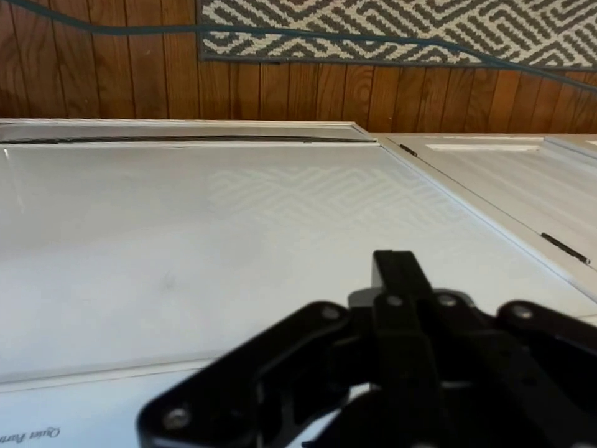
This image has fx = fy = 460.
The distance of the wood-plank floor at (178, 81) from the geometric-patterned rug at (533, 25) is about 27.2 inches.
The geometric-patterned rug at (533, 25) sits 34.9 inches from the camera.
From the viewpoint of this photo, the wood-plank floor at (178, 81) is 32.4 inches away.
Depth-wise, the spot at pixel (349, 206) exceeds the spot at pixel (32, 273) by 6.0 inches.
The camera depth at the spot at pixel (533, 20) is 34.7 inches.
The vector from the spot at pixel (533, 32) to the spot at pixel (349, 206) has a length of 26.9 inches.
The direct distance between the spot at pixel (219, 205) and the spot at pixel (249, 335) works out to 8.6 inches.
